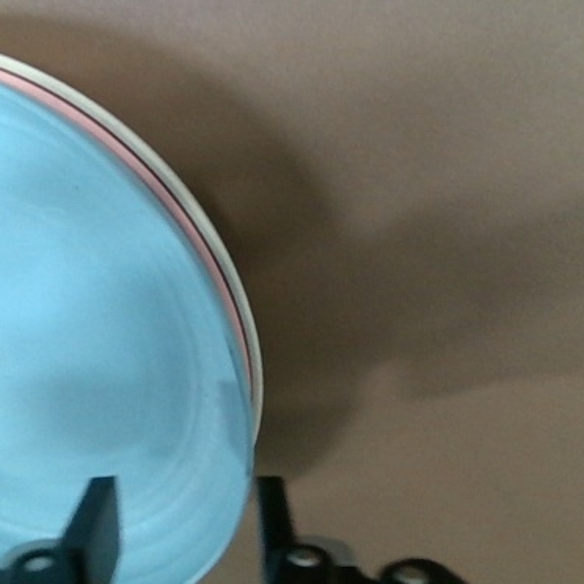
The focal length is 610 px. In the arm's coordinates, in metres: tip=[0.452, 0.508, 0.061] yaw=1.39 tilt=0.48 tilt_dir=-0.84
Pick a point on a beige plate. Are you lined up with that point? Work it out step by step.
Beige plate: pixel (193, 212)
Spot straight below the gripper: (216, 441)
Gap right in the image ≈ -0.007 m
Gap up in the image ≈ 0.073 m
Image right, in the arm's axes = (cos(yaw), sin(yaw)) = (cos(1.39), sin(1.39)) = (0.180, 0.984)
Image up, in the arm's axes = (-sin(yaw), cos(yaw)) = (-0.984, 0.180)
Move = gap right * image right + gap up * image up = -0.007 * (0.180, 0.984) + 0.073 * (-0.984, 0.180) = (-0.073, 0.006) m
Target = tip + move = (0.452, 0.508) + (-0.073, 0.006) = (0.379, 0.514) m
Distance to move = sqrt((-0.073)^2 + 0.006^2) = 0.073 m
Lined up (within 0.02 m)? 0.073 >= 0.02, so no
